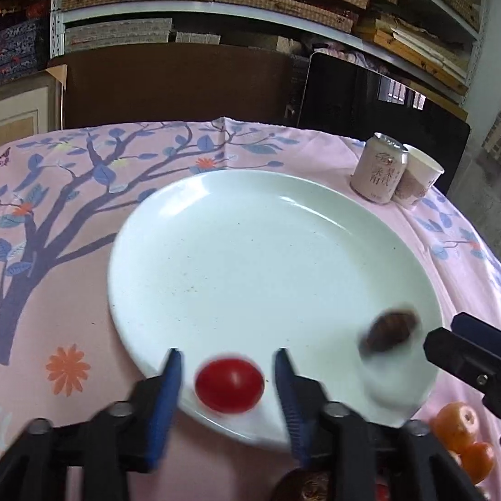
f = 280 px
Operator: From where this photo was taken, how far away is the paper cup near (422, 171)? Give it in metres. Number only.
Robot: 0.293
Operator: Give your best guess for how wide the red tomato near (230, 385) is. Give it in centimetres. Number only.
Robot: 2.9
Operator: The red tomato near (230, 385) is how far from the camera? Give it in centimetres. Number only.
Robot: 10.8
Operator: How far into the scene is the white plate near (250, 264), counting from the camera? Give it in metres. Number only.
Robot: 0.219
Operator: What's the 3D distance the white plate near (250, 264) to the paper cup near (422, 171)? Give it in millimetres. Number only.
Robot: 299
